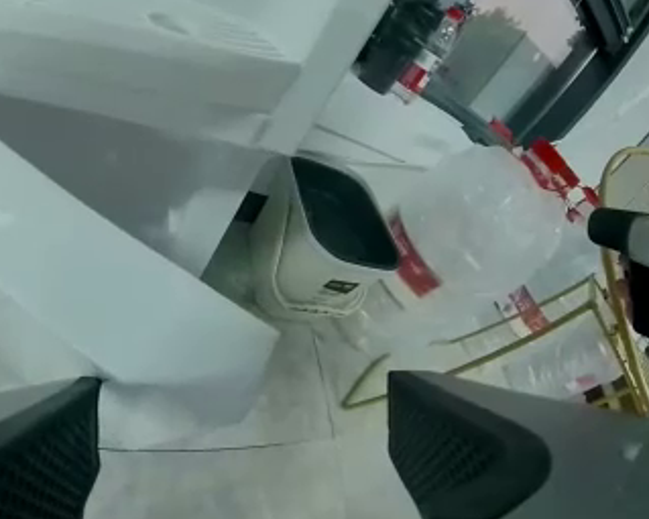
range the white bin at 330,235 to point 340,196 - 0.111 m
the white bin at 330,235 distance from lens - 0.615 m
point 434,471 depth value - 0.073 m
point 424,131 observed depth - 0.645 m
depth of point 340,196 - 0.676 m
